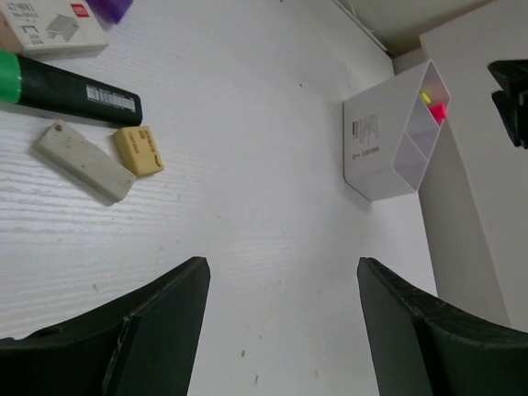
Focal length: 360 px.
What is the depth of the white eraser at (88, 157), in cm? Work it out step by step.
Physical size ≈ 2.2 cm
Opposite edges: (75, 176), (97, 146)
Size in pixels = √((97 - 75)² + (176 - 146)²) = 37 px
Depth = focal length × physical size / size in pixels = 360 × 2.2 / 37 = 21.4 cm
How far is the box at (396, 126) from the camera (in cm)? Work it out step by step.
Physical size ≈ 16.6 cm
Opposite edges: (396, 76), (398, 195)
Size in pixels = √((398 - 396)² + (195 - 76)²) = 119 px
Depth = focal length × physical size / size in pixels = 360 × 16.6 / 119 = 50.2 cm
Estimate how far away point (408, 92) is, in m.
0.473
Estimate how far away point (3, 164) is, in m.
0.187
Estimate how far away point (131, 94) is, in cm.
24.4
